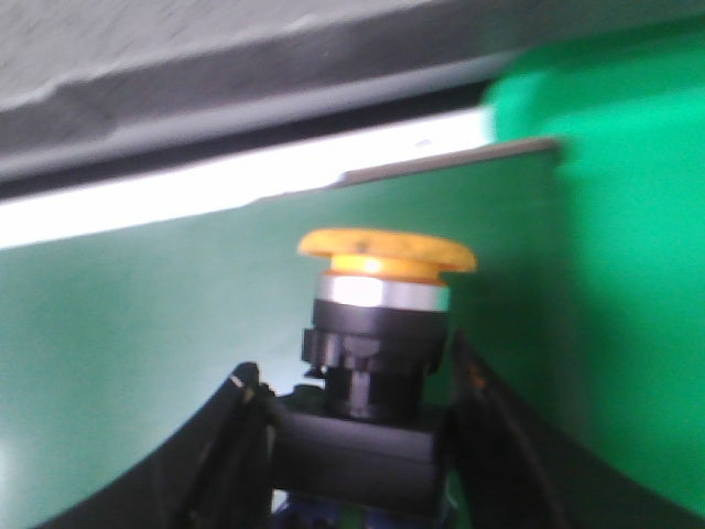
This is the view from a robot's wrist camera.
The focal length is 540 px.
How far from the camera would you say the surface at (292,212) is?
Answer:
194 mm.
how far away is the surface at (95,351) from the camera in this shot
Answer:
197 mm.
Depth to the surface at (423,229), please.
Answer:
184 mm.
